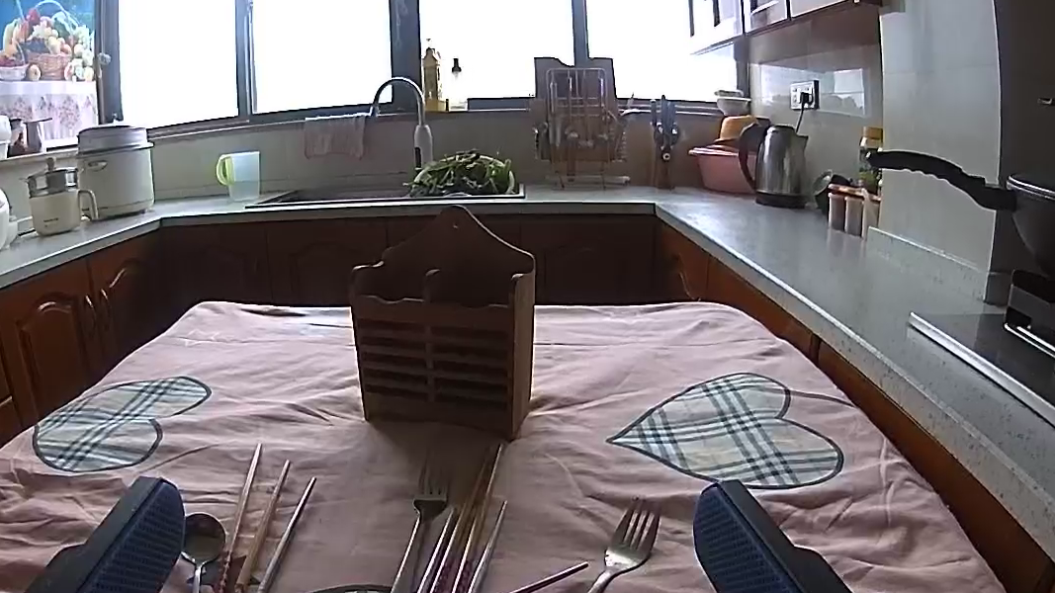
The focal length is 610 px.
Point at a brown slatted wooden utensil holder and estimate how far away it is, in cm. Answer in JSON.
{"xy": [443, 315], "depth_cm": 49.3}
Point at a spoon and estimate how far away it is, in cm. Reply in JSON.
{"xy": [202, 534], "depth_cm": 36.7}
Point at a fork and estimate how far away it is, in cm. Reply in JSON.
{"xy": [630, 548], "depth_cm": 35.0}
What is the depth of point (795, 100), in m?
1.63
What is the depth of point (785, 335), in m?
0.73
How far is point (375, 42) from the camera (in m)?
2.21
